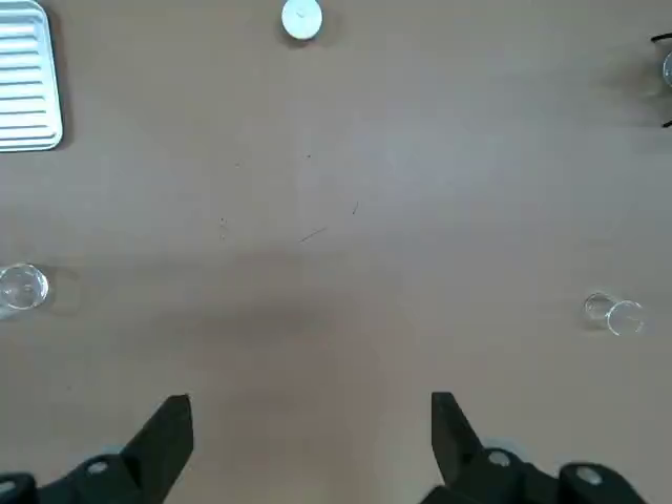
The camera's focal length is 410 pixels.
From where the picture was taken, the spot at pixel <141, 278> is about 0.608m away.
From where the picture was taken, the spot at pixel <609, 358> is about 0.608m away.
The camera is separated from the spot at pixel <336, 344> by 0.614m.
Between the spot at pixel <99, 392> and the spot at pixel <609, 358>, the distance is 0.787m.
